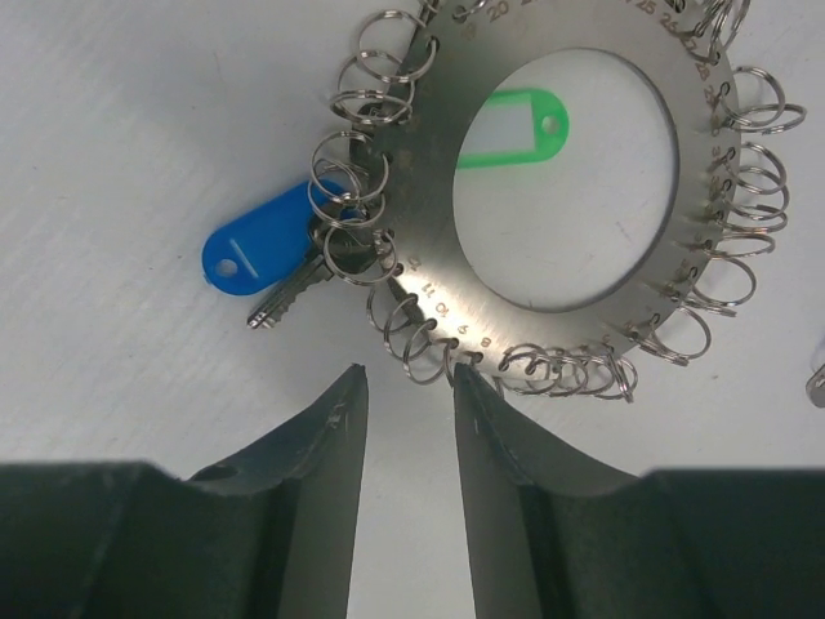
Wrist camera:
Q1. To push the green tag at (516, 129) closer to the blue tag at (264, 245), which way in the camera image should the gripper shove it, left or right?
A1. left

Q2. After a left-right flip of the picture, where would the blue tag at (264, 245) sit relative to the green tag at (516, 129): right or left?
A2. right

